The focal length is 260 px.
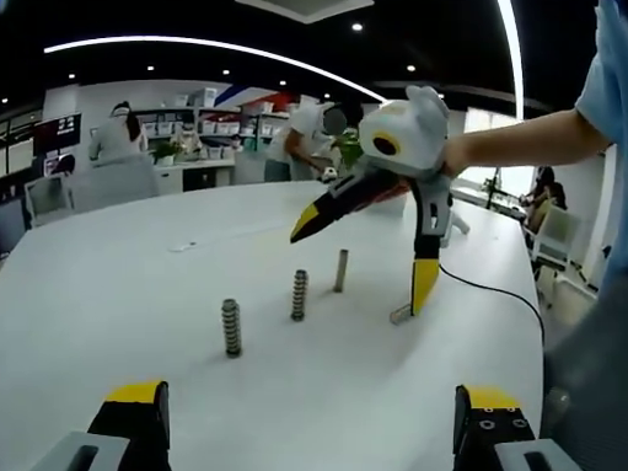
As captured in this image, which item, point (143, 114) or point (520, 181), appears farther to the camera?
point (143, 114)

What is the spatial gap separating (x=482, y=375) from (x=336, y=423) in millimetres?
166

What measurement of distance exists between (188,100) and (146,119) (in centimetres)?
101.6

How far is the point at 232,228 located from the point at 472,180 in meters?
5.247

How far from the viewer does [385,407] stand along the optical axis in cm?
17.0

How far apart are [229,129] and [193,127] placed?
82.4 centimetres

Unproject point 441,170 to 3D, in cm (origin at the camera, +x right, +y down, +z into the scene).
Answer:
(12.8, -6.9, 23.5)

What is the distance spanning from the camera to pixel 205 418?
145 mm

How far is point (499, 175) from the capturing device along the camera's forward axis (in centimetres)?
231.0

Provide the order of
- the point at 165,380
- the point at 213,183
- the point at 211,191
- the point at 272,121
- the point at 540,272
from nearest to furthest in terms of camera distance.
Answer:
1. the point at 165,380
2. the point at 211,191
3. the point at 540,272
4. the point at 213,183
5. the point at 272,121

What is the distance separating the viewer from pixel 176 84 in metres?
4.409

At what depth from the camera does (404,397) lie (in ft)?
0.588

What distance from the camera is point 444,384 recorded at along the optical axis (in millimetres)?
192

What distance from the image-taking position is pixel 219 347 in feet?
0.728

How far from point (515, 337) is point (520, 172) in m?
5.181

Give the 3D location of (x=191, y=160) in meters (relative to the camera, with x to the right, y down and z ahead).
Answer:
(-1.840, -1.177, 3.499)

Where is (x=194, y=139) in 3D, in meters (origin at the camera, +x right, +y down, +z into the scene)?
(-2.069, -1.734, 3.997)

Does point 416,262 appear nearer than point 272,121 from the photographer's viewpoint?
Yes

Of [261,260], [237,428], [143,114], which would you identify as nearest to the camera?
[237,428]

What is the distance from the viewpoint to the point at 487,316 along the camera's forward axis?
12.00 inches

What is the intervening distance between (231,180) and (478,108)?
5.160 metres

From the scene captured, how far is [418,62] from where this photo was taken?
378.9 cm
